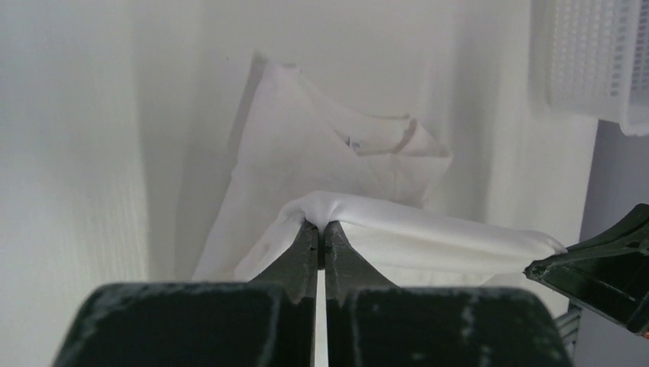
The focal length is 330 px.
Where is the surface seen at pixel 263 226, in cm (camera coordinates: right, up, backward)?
(-5.7, -3.8, -29.6)

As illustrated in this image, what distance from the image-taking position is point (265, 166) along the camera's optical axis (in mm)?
288

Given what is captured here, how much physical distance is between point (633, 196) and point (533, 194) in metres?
0.249

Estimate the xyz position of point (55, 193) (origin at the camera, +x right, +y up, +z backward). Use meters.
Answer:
(-0.180, -0.006, -0.216)

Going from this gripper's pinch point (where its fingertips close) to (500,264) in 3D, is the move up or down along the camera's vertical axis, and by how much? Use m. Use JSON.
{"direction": "down", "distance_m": 0.048}

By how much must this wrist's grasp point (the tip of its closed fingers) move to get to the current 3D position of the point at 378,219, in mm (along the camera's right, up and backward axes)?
(28, 1, -17)

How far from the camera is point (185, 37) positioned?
24.0 cm

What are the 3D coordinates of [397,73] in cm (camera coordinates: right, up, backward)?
(7.4, 11.6, -34.5)

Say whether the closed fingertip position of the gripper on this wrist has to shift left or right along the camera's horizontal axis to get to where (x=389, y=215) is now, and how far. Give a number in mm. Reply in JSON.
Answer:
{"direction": "right", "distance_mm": 35}

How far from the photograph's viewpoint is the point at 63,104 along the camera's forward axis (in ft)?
0.692

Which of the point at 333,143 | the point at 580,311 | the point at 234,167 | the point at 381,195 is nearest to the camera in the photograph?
the point at 234,167

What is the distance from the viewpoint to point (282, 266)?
8.9 cm

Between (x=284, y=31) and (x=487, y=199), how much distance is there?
1.157 ft

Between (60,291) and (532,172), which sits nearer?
(60,291)

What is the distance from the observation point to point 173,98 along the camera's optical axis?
24.2cm

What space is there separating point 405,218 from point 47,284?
24.2 cm

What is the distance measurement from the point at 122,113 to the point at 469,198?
40.1 cm

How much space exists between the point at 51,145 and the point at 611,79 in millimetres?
580

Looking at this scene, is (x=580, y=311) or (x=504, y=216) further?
(x=580, y=311)

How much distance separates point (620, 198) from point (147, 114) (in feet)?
2.578

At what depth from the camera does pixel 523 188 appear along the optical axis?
502 millimetres

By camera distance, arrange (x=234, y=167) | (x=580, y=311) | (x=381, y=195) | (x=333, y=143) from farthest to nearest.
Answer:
(x=580, y=311)
(x=381, y=195)
(x=333, y=143)
(x=234, y=167)

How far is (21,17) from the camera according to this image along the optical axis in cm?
19.5

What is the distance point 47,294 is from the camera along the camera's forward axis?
0.223 meters

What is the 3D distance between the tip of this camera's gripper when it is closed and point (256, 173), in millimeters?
150

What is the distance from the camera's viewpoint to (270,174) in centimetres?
29.1

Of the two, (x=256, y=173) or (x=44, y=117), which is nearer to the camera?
(x=44, y=117)
